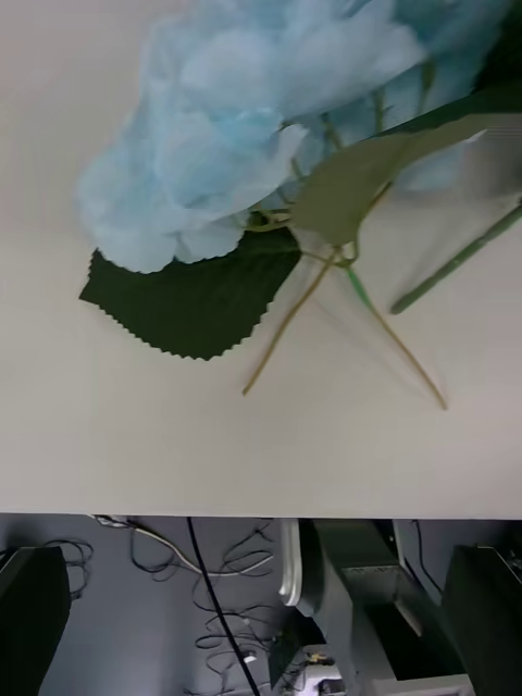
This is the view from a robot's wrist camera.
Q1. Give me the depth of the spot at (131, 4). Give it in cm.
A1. around 16.2 centimeters

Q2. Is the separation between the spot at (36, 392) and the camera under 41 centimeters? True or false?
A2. true

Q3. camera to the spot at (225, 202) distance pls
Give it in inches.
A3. around 5.4 inches

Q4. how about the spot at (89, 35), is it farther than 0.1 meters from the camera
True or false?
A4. true

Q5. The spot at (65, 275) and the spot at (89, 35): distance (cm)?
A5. around 10.8 centimeters

